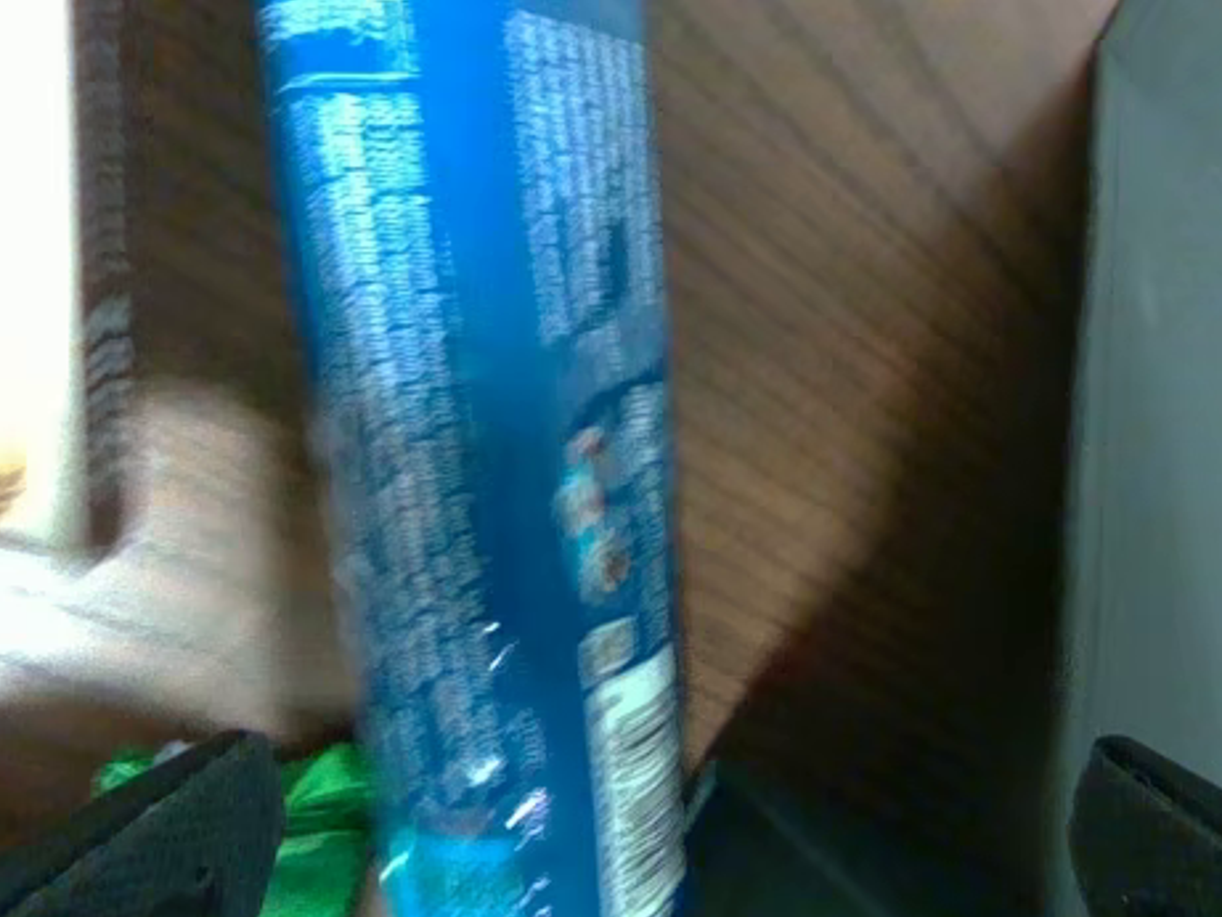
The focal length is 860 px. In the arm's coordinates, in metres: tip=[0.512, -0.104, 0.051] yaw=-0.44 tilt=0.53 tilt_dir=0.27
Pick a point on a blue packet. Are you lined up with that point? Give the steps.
Blue packet: pixel (459, 115)
Going straight down, the gripper lands at: (607, 723)
Error right in the picture: about -0.017 m
Error up in the picture: about 0.074 m
Picture right, in the arm's axes = (cos(yaw), sin(yaw)) = (cos(-0.44), sin(-0.44)) = (0.905, -0.426)
Picture up, in the arm's axes = (-sin(yaw), cos(yaw)) = (0.426, 0.905)
Move = error right * picture right + error up * picture up = -0.017 * (0.905, -0.426) + 0.074 * (0.426, 0.905) = (0.016, 0.074) m
New position = tip + move = (0.512, -0.104) + (0.016, 0.074) = (0.528, -0.030) m
Distance to move = sqrt(0.016^2 + 0.074^2) = 0.076 m
Lined up (within 0.02 m)? 0.076 >= 0.02, so no
